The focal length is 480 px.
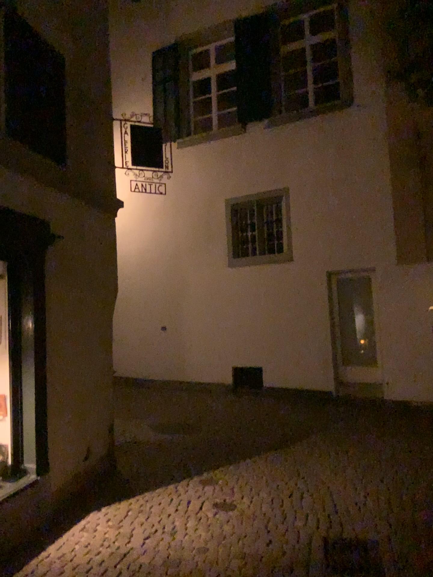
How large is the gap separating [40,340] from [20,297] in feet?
1.27

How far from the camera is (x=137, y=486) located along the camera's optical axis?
14.8 ft

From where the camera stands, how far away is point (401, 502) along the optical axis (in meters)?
4.09

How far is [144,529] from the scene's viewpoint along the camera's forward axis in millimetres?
3666

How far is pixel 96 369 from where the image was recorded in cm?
489

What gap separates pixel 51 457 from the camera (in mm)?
3918

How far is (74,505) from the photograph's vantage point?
4086 mm

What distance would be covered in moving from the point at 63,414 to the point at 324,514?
2.36 meters

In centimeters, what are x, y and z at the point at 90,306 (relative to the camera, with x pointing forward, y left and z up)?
(482, 126, -24)

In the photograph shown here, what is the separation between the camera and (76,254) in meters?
4.59

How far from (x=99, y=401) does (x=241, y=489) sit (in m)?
1.67

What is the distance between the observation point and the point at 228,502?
412 cm

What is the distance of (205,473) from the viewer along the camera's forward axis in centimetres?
477

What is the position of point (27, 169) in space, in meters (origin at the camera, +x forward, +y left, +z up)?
(3.83, 1.51, 0.91)

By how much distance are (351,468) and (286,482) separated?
0.75 m

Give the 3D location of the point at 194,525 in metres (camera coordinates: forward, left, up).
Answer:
(3.72, 0.17, -1.89)
